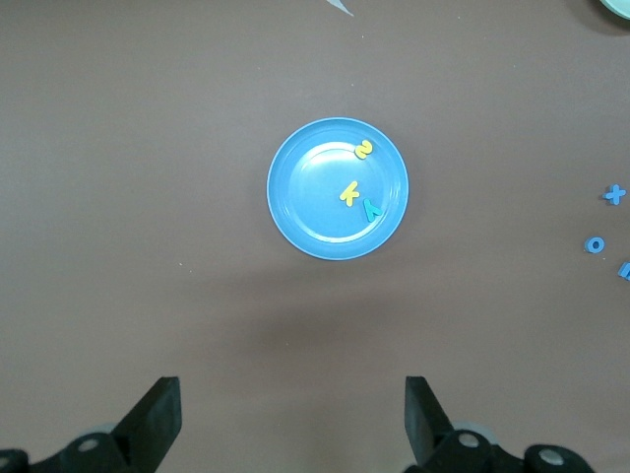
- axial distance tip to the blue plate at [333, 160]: 15 in
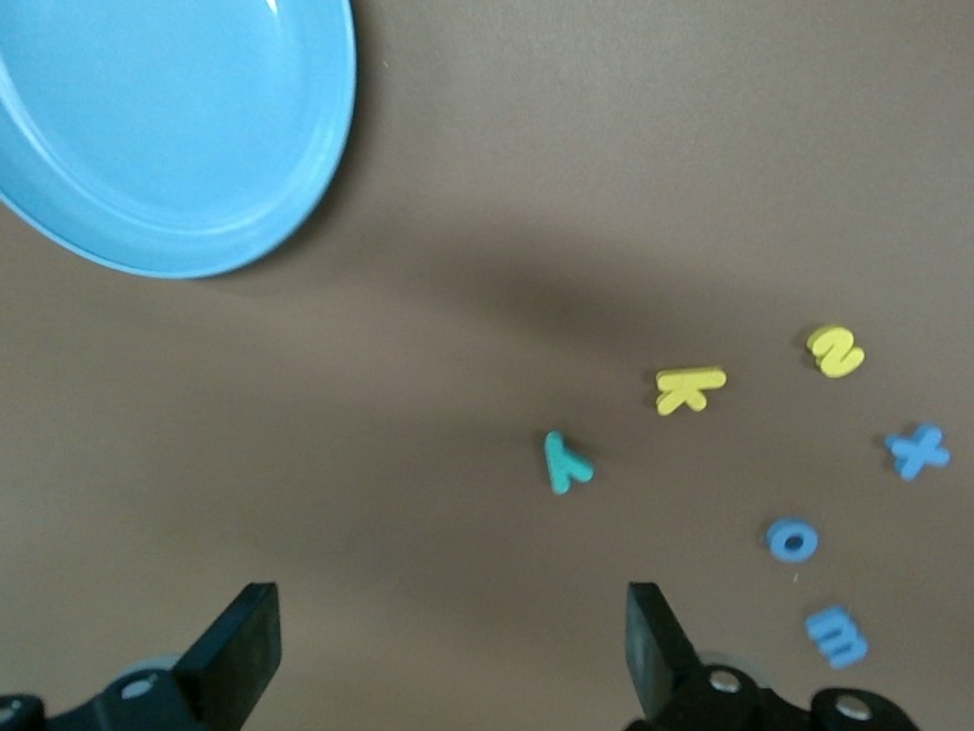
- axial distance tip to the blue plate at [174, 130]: 5 in
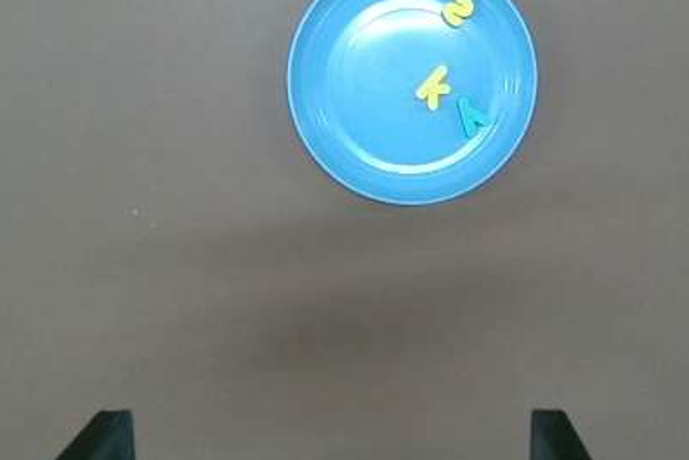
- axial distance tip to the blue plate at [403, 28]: 15 in
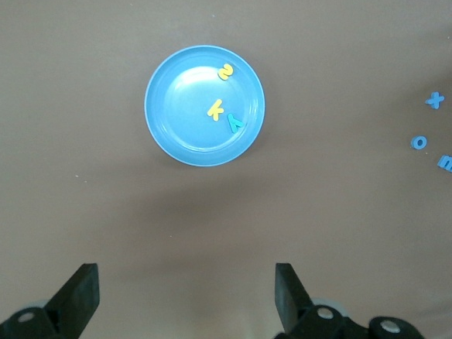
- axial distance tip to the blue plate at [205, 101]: 14 in
